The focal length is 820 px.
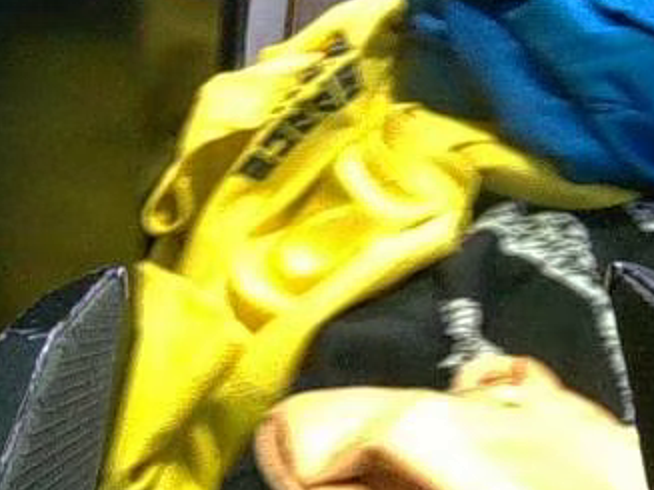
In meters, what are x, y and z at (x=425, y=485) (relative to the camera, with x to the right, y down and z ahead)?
(0.024, 0.059, 0.207)

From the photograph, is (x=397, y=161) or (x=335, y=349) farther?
(x=397, y=161)

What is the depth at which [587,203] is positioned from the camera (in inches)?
11.40

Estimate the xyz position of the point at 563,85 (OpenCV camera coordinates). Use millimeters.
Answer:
(80, -55, 282)

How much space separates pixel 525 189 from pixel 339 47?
0.09m

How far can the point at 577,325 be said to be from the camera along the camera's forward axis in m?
0.27

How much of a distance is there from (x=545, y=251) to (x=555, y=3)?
0.279 feet

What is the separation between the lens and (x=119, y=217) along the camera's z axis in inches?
11.86

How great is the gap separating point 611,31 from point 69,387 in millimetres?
242

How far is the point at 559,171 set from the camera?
0.29 meters

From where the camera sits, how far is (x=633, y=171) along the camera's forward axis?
0.936 feet

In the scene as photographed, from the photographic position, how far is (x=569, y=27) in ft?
0.91

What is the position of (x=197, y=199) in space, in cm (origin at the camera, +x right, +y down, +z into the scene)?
(-5.1, -1.8, 31.4)

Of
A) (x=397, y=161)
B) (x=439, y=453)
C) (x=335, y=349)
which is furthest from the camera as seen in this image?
(x=397, y=161)

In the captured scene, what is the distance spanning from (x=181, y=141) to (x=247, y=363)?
0.10 meters

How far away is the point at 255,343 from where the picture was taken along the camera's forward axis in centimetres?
27.7

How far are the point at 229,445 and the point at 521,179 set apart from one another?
0.440ft

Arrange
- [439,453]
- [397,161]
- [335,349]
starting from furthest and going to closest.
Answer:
[397,161], [335,349], [439,453]

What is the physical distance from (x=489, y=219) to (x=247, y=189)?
91mm

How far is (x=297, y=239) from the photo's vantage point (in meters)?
0.30

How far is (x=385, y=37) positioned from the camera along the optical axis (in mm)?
318

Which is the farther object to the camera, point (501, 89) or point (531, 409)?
point (501, 89)

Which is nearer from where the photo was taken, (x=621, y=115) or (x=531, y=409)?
(x=531, y=409)
